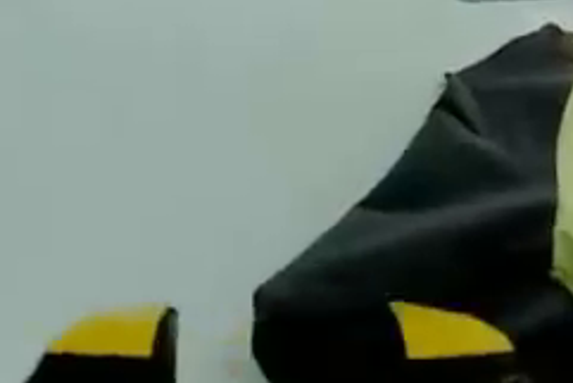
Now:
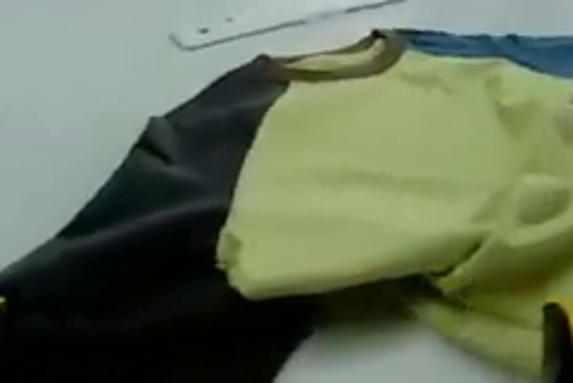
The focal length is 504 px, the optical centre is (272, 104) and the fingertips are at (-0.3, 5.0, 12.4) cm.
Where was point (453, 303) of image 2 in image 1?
out of view
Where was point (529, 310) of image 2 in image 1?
out of view
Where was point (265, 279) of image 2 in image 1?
out of view
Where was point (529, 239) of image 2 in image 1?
out of view
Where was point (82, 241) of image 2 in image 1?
[406, 220]
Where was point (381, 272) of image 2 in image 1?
out of view
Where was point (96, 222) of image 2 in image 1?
[409, 193]
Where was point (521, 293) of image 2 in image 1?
out of view
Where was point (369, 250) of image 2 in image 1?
out of view
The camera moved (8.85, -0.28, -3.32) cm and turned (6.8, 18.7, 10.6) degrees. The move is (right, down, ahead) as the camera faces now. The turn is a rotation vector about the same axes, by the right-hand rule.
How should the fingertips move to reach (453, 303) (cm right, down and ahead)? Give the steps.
In image 1: out of view, so can't triangulate
Estimated depth ≈ 19.6 cm
Right of the camera ≈ 7.8 cm
Down from the camera ≈ 8.6 cm
From the fingertips = (right, down, depth) - fingertips = (7.8, 8.6, 19.6) - (-0.3, 5.0, 12.4) = (8.1, 3.6, 7.2) cm
Would closing now pinch that exact spot? no
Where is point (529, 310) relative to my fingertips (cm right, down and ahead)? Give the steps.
In image 1: out of view, so can't triangulate
Estimated depth ≈ 18.5 cm
Right of the camera ≈ 11.1 cm
Down from the camera ≈ 8.9 cm
From the fingertips = (right, down, depth) - fingertips = (11.1, 8.9, 18.5) - (-0.3, 5.0, 12.4) = (11.4, 3.9, 6.1) cm
Would closing now pinch that exact spot? no
